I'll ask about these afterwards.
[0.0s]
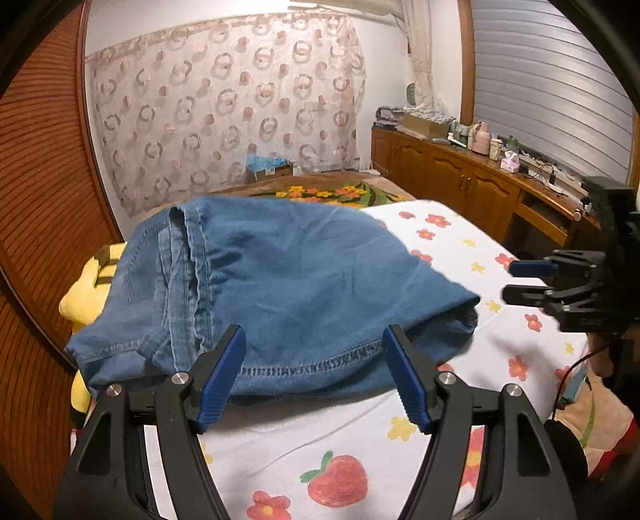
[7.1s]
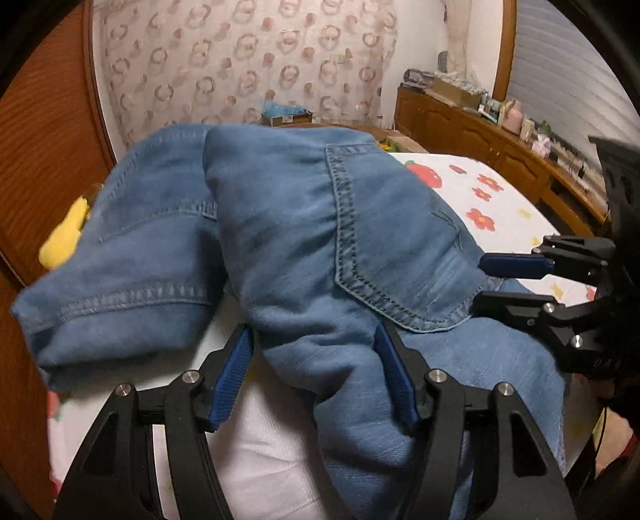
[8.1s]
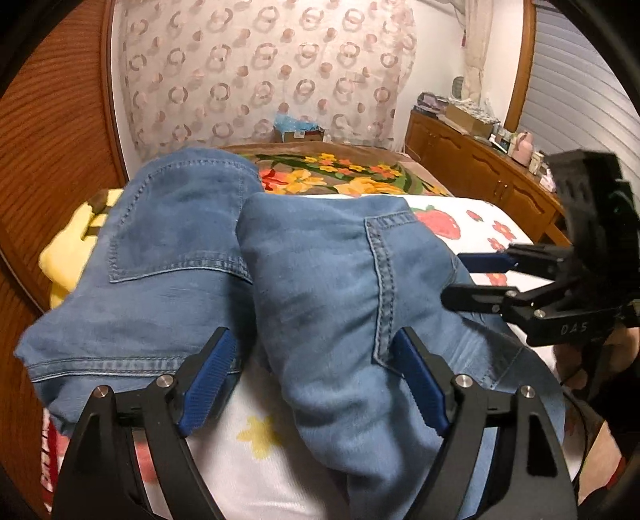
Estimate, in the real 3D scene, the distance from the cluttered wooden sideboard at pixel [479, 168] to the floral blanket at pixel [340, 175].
approx. 1.04 m
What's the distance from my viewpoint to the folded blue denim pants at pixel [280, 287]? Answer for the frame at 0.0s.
approx. 0.25 m
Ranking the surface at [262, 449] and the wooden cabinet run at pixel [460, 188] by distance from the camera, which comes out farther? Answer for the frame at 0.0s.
the wooden cabinet run at pixel [460, 188]
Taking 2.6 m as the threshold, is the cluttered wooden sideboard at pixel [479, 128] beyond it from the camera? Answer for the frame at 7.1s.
no
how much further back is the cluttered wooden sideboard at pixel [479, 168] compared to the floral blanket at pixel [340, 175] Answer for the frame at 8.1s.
approx. 0.26 m
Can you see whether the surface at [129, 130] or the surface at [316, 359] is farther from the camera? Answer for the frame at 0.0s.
the surface at [129, 130]
